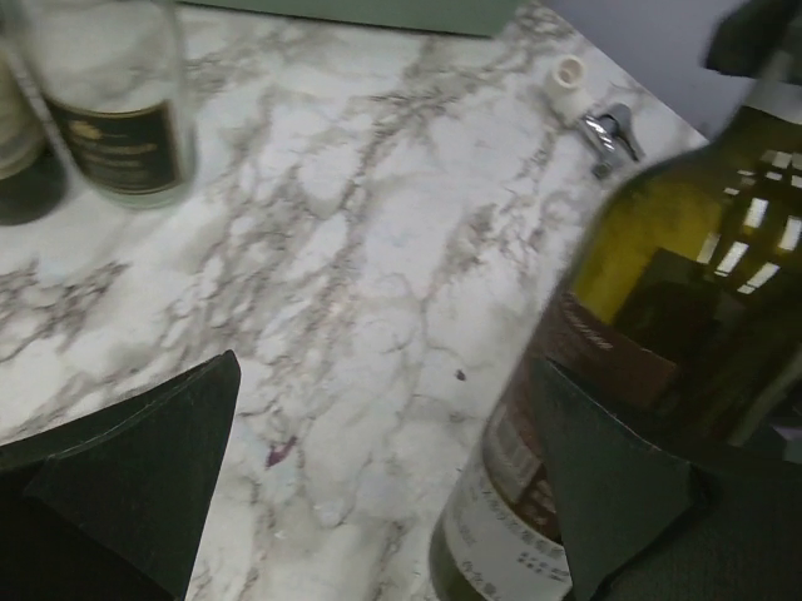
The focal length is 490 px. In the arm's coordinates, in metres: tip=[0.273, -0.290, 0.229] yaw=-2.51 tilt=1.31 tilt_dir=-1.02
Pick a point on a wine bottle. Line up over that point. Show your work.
Wine bottle: pixel (31, 169)
Going straight down, the gripper lands at: (311, 457)
Error right in the image ≈ -0.191 m
Error up in the image ≈ 0.159 m
Image right, in the arm's axes = (cos(yaw), sin(yaw)) = (cos(-2.51), sin(-2.51)) = (-0.807, -0.590)
Image up, in the arm's axes = (-sin(yaw), cos(yaw)) = (0.590, -0.807)
Move = error right * image right + error up * image up = -0.191 * (-0.807, -0.590) + 0.159 * (0.590, -0.807) = (0.248, -0.016) m
Target = tip + move = (0.273, -0.290) + (0.248, -0.016) = (0.521, -0.306) m
Distance to move = sqrt(0.248^2 + (-0.016)^2) = 0.249 m
Already lined up (within 0.02 m)? 0.249 >= 0.02, so no
